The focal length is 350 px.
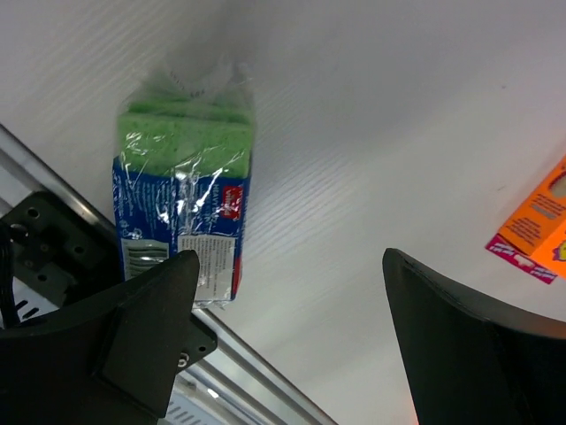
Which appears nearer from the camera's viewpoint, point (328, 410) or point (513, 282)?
point (513, 282)

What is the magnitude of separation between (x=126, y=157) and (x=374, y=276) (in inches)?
9.19

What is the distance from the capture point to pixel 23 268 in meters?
0.26

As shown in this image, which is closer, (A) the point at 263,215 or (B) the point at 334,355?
(A) the point at 263,215

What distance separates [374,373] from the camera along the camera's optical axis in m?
0.38

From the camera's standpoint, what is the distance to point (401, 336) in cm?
12.4

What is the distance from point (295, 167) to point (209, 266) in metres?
0.10

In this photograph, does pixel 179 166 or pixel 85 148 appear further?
pixel 85 148

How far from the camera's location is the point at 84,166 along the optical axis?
0.24 meters

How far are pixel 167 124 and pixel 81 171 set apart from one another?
10.6cm

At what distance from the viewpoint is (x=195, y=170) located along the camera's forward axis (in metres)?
0.19

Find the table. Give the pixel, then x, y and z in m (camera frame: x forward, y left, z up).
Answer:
(398, 133), at (0.260, -0.084, 0.060)

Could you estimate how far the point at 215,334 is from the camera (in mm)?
329

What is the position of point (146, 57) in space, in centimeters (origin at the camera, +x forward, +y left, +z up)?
(21.7, 8.9, 9.8)

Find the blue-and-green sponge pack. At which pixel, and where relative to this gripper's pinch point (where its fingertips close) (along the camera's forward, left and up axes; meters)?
(181,204), offset (0.046, 0.061, 0.024)

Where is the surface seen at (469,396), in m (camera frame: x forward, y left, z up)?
(0.076, -0.041, -0.041)

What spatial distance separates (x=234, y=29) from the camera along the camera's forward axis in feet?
0.71

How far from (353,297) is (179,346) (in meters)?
0.23

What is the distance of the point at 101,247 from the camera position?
10.51 inches
